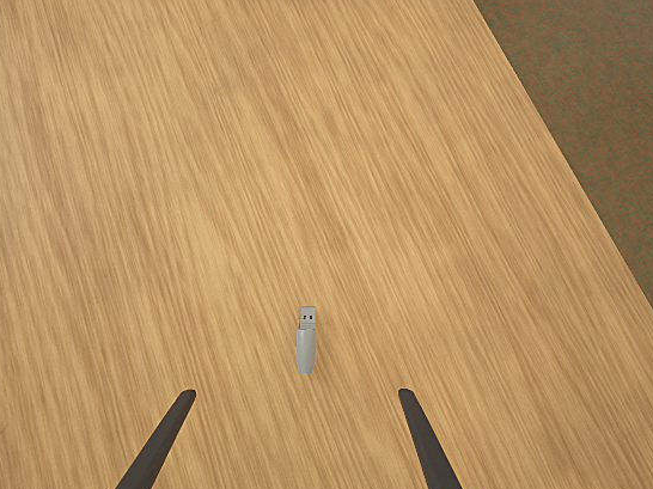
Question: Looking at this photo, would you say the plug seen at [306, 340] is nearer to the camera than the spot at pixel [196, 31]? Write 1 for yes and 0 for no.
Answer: 1

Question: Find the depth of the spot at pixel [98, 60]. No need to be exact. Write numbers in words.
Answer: eight inches

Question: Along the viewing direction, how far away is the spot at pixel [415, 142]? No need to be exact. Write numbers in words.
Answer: nine inches

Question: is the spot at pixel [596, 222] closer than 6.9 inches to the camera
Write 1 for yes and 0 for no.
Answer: 0

